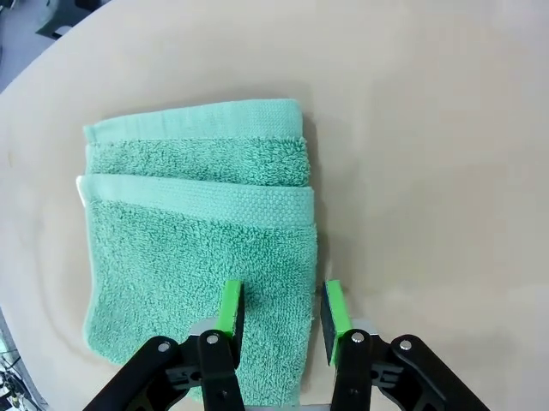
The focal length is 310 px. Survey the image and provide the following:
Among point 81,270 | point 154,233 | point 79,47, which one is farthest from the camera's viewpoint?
point 81,270

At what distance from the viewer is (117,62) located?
191 mm

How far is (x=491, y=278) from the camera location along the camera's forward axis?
0.430 ft

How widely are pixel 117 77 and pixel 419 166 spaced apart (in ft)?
0.682

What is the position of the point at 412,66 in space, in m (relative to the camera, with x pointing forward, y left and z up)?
(0.127, -0.065, 0.070)

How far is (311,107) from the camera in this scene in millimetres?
149

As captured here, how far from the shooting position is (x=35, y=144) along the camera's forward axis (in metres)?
0.254

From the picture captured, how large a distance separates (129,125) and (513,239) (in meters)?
0.229

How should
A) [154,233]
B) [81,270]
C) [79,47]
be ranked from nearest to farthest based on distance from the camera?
[154,233], [79,47], [81,270]

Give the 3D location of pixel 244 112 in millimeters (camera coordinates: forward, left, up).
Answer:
(143, 15, 48)

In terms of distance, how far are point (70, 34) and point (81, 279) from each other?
235 mm

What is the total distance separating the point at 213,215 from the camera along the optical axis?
0.487 feet

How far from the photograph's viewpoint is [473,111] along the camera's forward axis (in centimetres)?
12.1

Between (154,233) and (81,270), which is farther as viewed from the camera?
(81,270)

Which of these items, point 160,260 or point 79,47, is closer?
point 160,260

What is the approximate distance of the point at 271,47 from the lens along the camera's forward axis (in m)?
0.150

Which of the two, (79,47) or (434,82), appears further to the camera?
(79,47)

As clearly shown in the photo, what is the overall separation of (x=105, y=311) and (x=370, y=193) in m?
0.190

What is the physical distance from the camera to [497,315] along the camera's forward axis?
0.132m

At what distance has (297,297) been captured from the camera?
14.4cm

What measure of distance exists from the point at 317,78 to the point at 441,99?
62mm

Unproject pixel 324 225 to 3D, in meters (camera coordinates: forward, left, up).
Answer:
(0.159, -0.025, -0.007)

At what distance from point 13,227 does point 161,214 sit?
338mm
